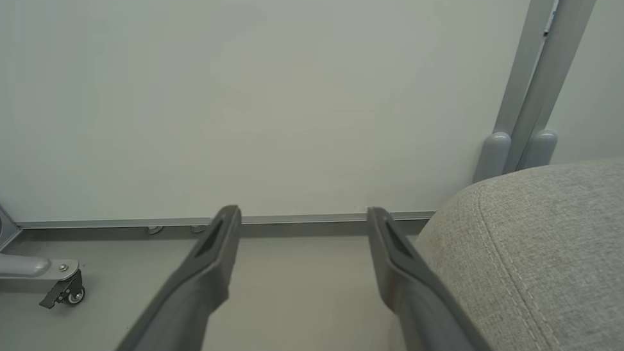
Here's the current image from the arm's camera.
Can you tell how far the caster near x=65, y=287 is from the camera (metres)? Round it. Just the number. 0.51
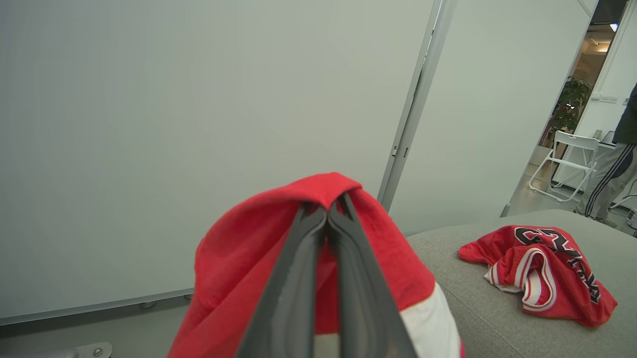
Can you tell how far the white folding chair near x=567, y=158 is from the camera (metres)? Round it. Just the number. 2.87
